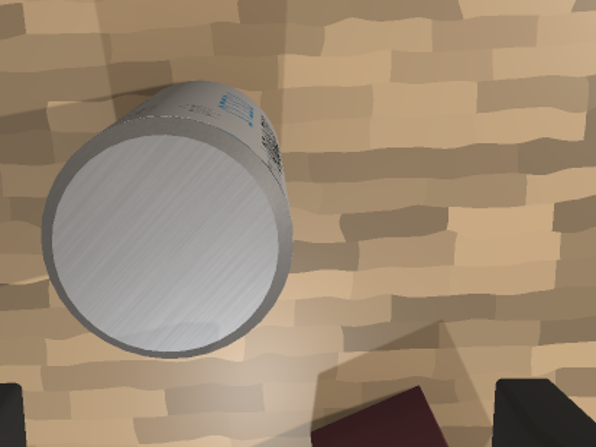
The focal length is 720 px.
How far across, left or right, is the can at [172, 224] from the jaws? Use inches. 0.8in left
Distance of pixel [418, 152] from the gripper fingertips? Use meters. 0.194m
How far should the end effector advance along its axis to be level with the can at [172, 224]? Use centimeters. 5.9cm
